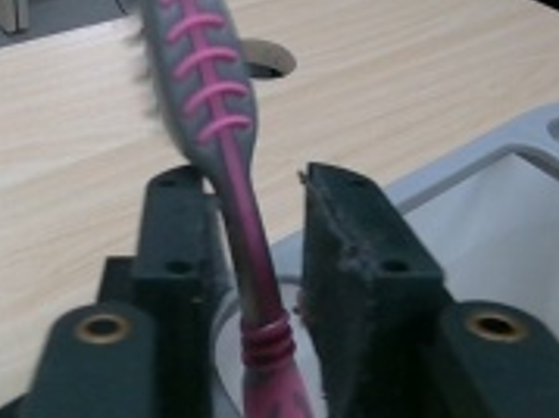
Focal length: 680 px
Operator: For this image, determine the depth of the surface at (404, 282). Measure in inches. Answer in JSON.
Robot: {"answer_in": 3.1}
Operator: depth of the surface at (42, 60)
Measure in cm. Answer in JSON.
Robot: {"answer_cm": 37.9}
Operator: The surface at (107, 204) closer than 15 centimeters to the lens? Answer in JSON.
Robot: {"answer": false}
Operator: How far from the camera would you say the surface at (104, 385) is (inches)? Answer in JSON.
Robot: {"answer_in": 2.4}
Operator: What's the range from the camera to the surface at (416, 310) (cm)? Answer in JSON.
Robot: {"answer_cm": 8.0}
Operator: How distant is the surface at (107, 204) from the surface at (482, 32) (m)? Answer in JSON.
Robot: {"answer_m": 0.313}
